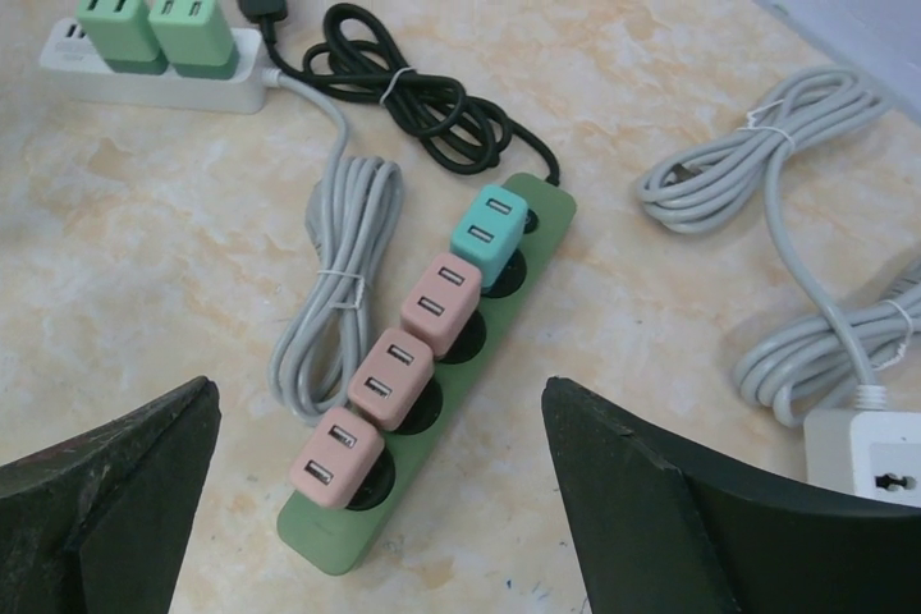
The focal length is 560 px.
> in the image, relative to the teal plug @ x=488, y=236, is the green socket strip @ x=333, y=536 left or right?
left
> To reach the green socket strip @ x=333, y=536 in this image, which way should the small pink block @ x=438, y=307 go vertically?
down
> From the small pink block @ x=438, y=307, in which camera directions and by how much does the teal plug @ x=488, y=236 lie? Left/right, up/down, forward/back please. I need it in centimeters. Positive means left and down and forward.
[-2.5, -3.5, +1.2]
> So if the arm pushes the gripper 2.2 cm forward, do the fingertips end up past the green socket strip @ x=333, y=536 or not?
yes
